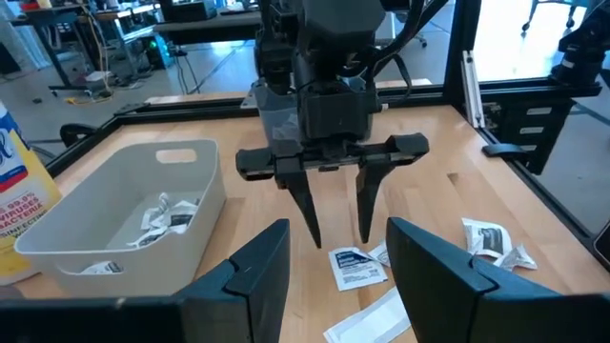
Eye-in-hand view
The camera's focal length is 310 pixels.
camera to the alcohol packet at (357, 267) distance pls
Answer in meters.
0.311 m
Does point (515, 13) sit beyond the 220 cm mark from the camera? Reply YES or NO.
YES
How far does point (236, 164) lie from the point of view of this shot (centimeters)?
27.9 cm
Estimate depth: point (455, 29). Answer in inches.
22.5 in
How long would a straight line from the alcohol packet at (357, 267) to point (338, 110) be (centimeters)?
16.2 cm
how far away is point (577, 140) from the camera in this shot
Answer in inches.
79.5 in
